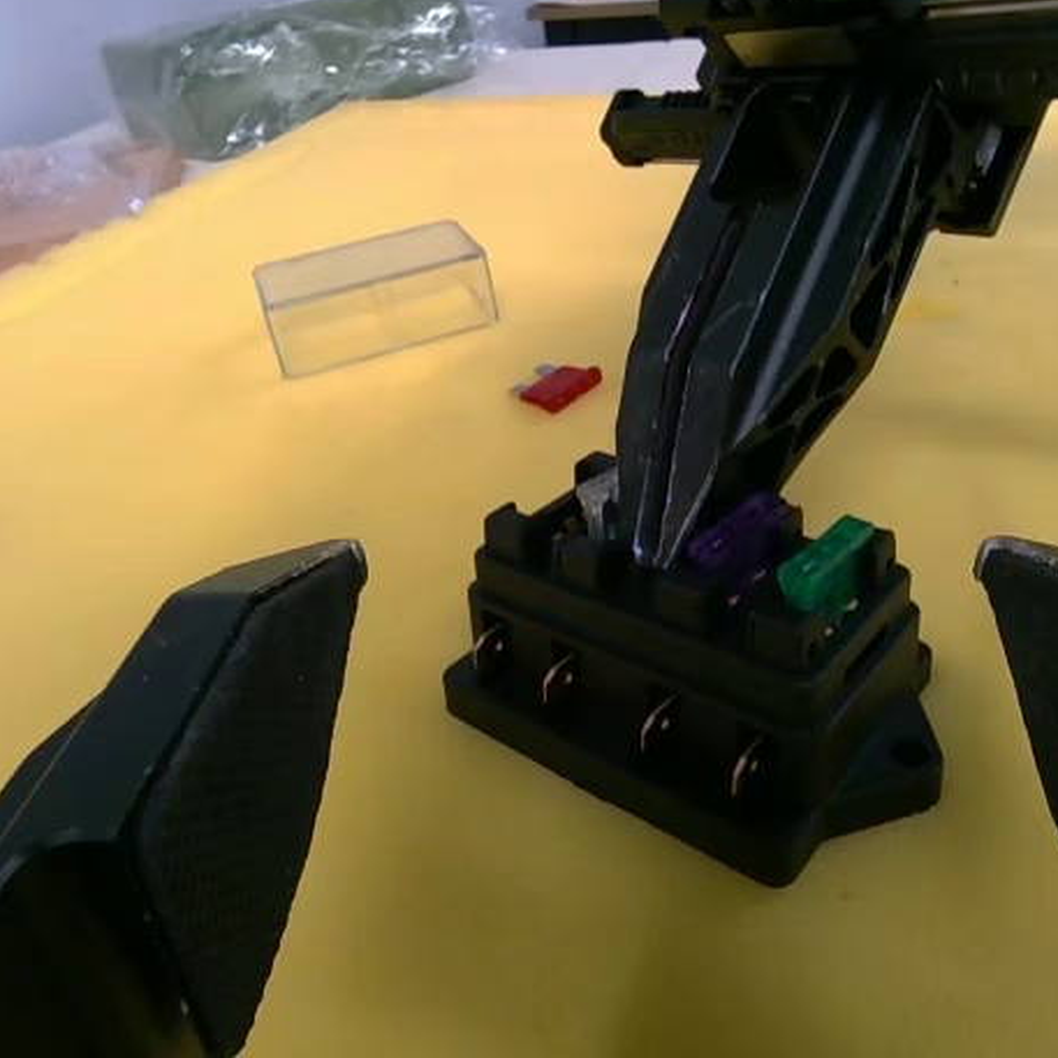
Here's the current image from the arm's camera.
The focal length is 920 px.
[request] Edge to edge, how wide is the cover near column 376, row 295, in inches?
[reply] 1.4
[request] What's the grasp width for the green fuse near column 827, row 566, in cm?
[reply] 1.0
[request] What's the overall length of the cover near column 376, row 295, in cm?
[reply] 7.3
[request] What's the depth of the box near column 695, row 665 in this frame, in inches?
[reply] 4.9
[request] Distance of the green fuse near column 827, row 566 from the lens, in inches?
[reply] 4.8
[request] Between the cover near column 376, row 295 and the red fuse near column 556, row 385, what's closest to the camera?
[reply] red fuse
